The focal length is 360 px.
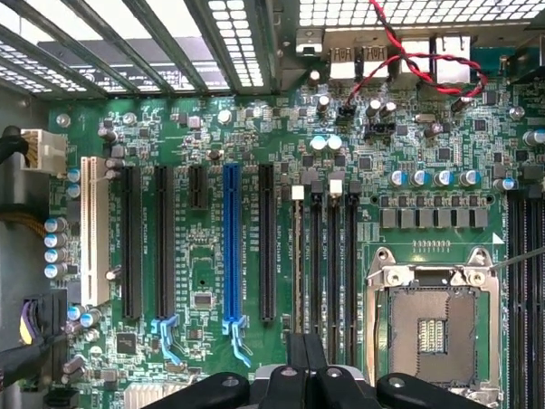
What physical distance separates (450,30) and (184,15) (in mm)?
158

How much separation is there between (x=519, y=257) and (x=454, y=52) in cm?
10.9

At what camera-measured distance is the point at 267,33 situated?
14.3 centimetres

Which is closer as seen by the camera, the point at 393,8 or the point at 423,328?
the point at 393,8

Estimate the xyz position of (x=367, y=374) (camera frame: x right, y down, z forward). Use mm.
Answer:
(56, 100, 206)

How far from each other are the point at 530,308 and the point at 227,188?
18.8cm

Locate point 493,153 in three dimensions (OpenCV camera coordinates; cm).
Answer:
(13.0, -3.0, 20.6)

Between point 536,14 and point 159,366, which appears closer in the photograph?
point 536,14

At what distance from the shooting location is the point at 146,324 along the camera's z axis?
0.216m

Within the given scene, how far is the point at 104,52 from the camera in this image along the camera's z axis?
0.725 feet

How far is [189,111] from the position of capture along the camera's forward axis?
218 millimetres

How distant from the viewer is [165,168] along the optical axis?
0.207m

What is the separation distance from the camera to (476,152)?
8.14 inches

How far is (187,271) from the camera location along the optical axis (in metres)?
0.216

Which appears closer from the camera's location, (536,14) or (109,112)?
(536,14)

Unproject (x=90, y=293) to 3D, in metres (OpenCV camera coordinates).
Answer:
(-0.106, 0.052, 0.206)

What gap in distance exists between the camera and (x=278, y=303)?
212 mm

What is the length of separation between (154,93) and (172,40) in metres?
0.070

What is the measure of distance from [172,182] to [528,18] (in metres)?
0.203

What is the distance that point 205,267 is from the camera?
0.215m

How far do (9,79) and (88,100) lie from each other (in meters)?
0.041
